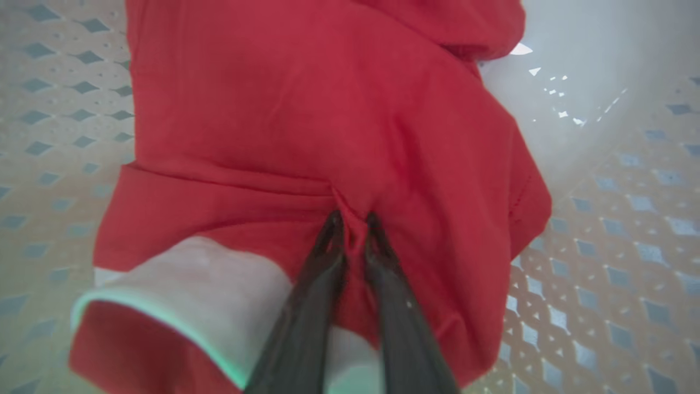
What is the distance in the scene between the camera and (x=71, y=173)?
11.6 cm

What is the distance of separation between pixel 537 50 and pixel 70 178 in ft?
0.76

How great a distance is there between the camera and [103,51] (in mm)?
112

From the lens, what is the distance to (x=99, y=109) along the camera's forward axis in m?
0.12

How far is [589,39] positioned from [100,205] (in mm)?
247

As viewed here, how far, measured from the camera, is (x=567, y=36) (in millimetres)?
121

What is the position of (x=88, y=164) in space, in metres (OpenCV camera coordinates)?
(-0.129, -0.022, 0.124)

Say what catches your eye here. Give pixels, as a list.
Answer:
- red clothing [307,109]

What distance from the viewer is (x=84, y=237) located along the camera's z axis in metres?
0.12

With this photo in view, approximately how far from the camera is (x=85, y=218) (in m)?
0.12

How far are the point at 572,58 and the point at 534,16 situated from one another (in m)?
0.03

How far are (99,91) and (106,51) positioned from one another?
19 mm

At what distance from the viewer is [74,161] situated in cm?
11.7

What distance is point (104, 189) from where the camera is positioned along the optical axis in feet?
0.42

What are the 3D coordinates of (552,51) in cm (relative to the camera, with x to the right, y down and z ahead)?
(9.8, -7.7, 12.5)
